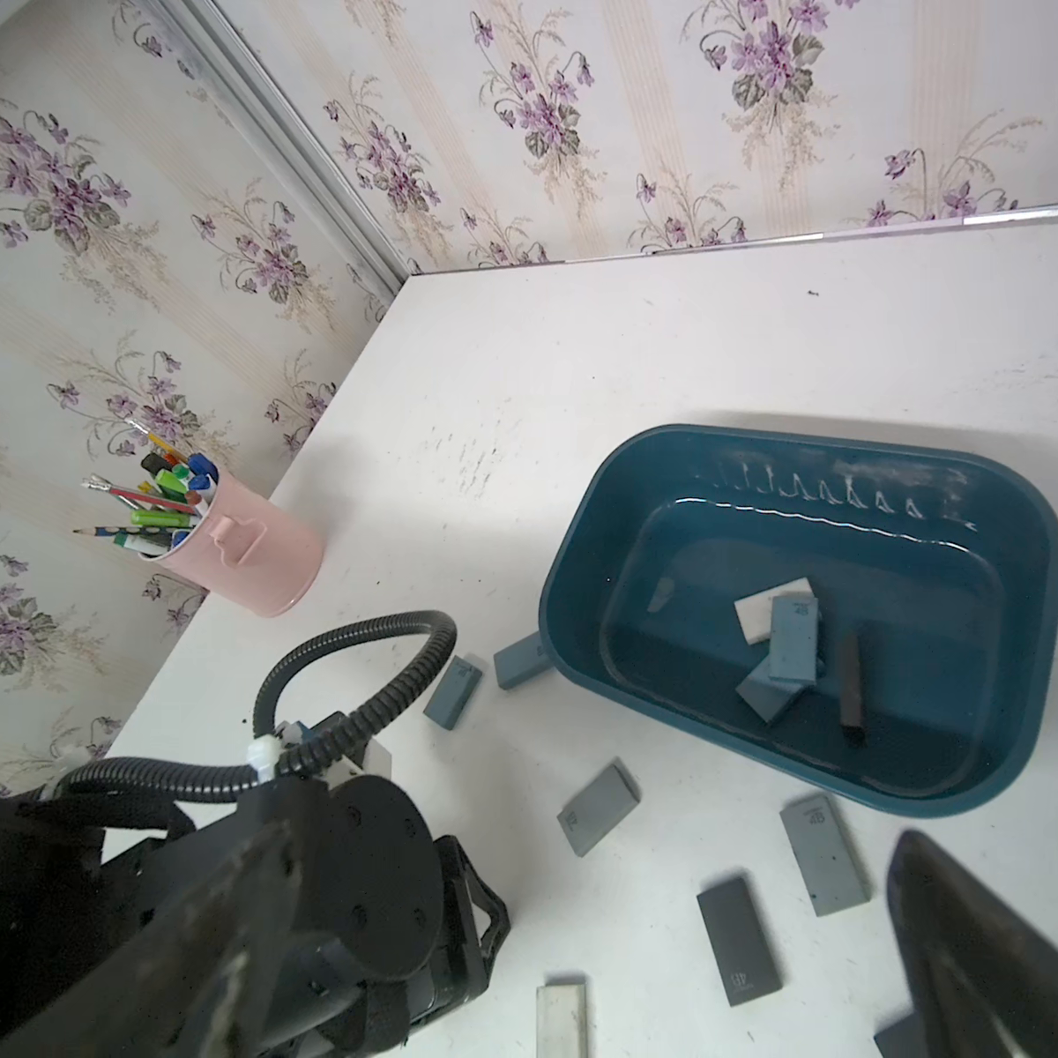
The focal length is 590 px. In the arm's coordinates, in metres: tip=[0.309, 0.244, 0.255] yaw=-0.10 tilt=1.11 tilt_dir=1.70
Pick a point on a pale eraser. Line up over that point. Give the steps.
Pale eraser: pixel (753, 607)
Spot straight below the gripper: (805, 927)
Offset right in the picture ≈ 0.002 m
Offset up in the picture ≈ 0.152 m
Picture right, in the arm's axes = (cos(yaw), sin(yaw)) = (cos(-0.10), sin(-0.10)) = (0.995, -0.100)
Picture up, in the arm's axes = (-sin(yaw), cos(yaw)) = (0.100, 0.995)
Move = offset right · picture right + offset up · picture up = 0.002 · (0.995, -0.100) + 0.152 · (0.100, 0.995) = (0.017, 0.151) m
Target = tip + move = (0.309, 0.244) + (0.017, 0.151) = (0.326, 0.395) m
Distance to move = √(0.017² + 0.151²) = 0.152 m
Lined up before moving (within 0.02 m)? 0.152 ≥ 0.02, so no
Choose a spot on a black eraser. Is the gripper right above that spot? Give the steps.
Black eraser: pixel (747, 967)
Spot straight below the gripper: (805, 927)
Offset right in the picture ≈ -0.028 m
Offset up in the picture ≈ -0.015 m
Picture right, in the arm's axes = (cos(yaw), sin(yaw)) = (cos(-0.10), sin(-0.10)) = (0.995, -0.100)
Picture up, in the arm's axes = (-sin(yaw), cos(yaw)) = (0.100, 0.995)
Move = offset right · picture right + offset up · picture up = -0.028 · (0.995, -0.100) + (-0.015) · (0.100, 0.995) = (-0.029, -0.012) m
Target = tip + move = (0.309, 0.244) + (-0.029, -0.012) = (0.280, 0.232) m
Distance to move = √((-0.029)² + (-0.012)²) = 0.031 m
Lined up (within 0.02 m)? 0.031 ≥ 0.02, so no
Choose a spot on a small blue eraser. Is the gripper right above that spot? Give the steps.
Small blue eraser: pixel (453, 696)
Spot straight below the gripper: (805, 927)
Offset right in the picture ≈ -0.213 m
Offset up in the picture ≈ 0.132 m
Picture right, in the arm's axes = (cos(yaw), sin(yaw)) = (cos(-0.10), sin(-0.10)) = (0.995, -0.100)
Picture up, in the arm's axes = (-sin(yaw), cos(yaw)) = (0.100, 0.995)
Move = offset right · picture right + offset up · picture up = -0.213 · (0.995, -0.100) + 0.132 · (0.100, 0.995) = (-0.199, 0.153) m
Target = tip + move = (0.309, 0.244) + (-0.199, 0.153) = (0.110, 0.397) m
Distance to move = √((-0.199)² + 0.153²) = 0.251 m
Lined up (within 0.02 m)? 0.251 ≥ 0.02, so no
